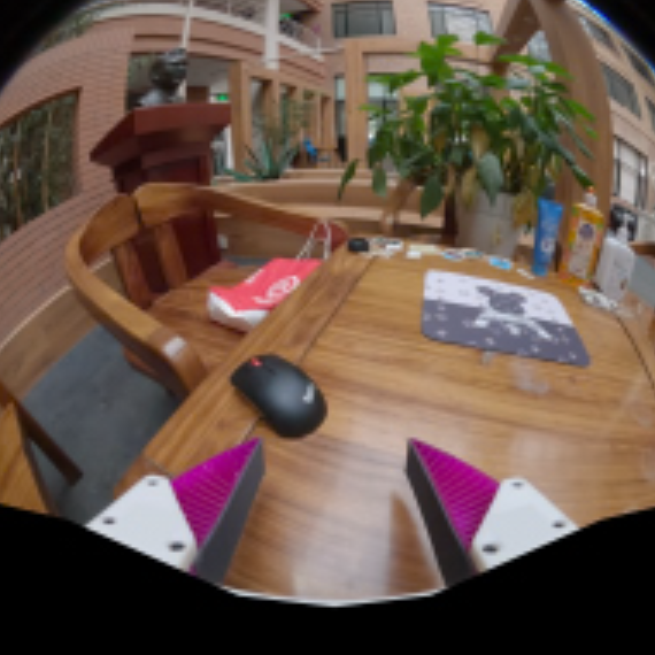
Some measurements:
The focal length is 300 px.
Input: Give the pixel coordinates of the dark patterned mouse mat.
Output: (x=505, y=315)
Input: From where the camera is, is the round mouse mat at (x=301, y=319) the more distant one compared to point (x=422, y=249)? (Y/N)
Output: No round mouse mat in view, so I can't say.
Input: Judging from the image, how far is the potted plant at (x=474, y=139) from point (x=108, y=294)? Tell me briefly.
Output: About 104.8 centimeters, straight-line.
